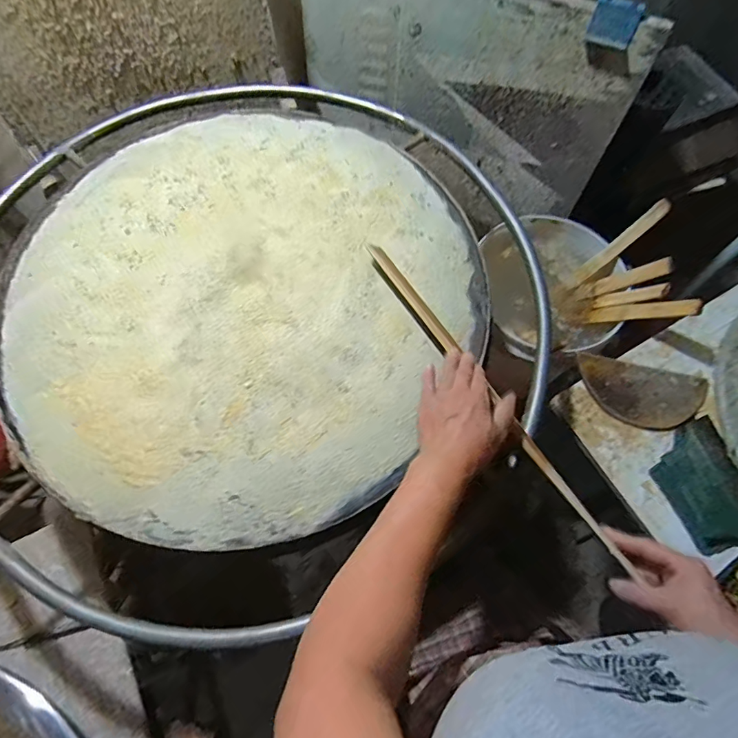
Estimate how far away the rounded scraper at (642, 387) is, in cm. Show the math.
Endpoints: (577, 366), (707, 394)
Actual span ~ 20.9 cm
Span in the image = sqrt((707 - 577)**2 + (394 - 366)**2) = 133 px
Focal length ~ 460 px
Distance from the camera = focal length * actual span / span in the image = 460 * 20.9 / 133 = 72.3 cm
